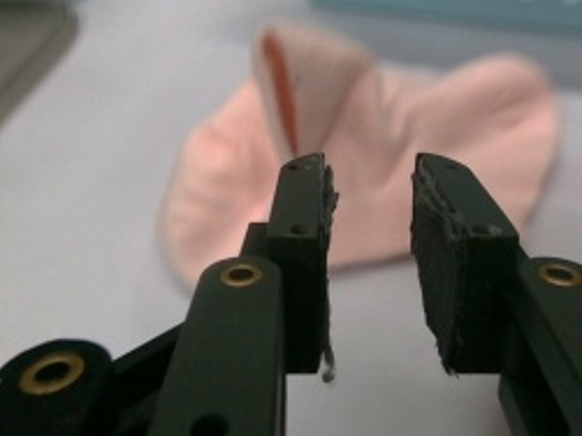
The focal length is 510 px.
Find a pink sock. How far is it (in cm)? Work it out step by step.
Location: (318, 103)
Endpoints: (179, 159), (555, 118)
Span in pixels = √((555 - 179)² + (159 - 118)²) = 378 px
Real span ≈ 13.0 cm
Distance from the camera = focal length · real span / span in pixels = 510 · 13.0 / 378 = 17.5 cm
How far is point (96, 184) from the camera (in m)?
0.20
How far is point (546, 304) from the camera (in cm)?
6.4
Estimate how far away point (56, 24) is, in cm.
27.7
